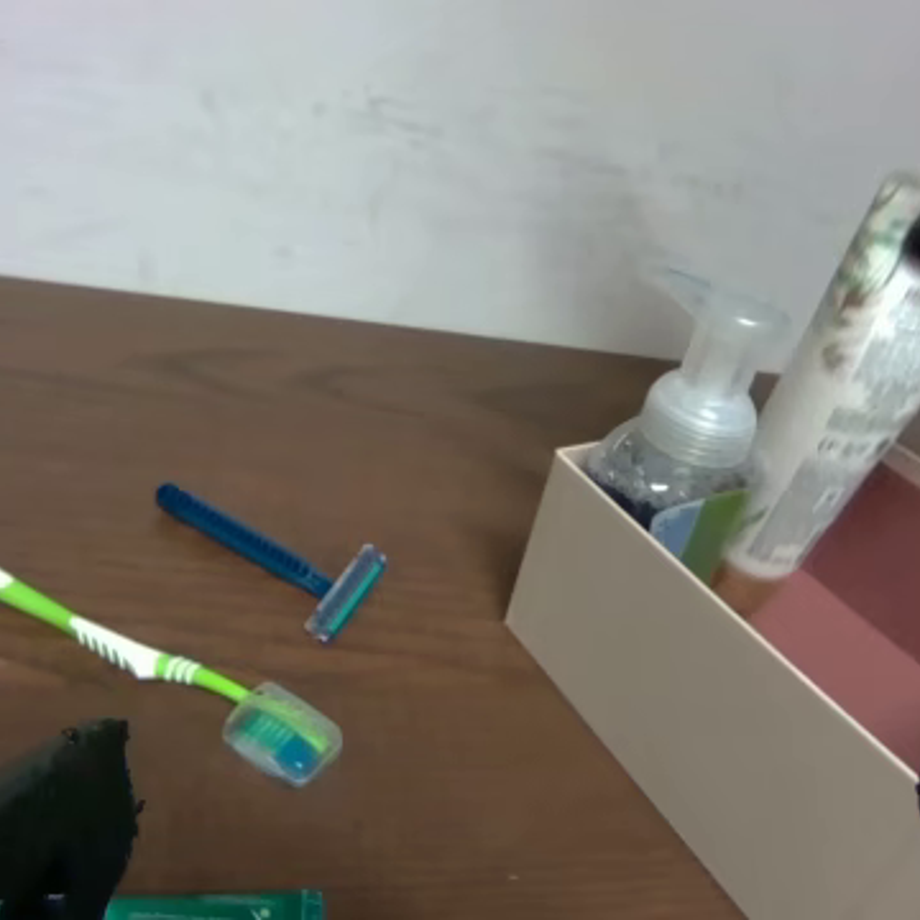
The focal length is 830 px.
Query: Dragging the blue handle to the left in the image: away from the centre or toward the centre?
Result: away from the centre
Query: To push the blue handle off the nearer of the photo's left and right edges, which side of it do I poke, left or right?
Result: right
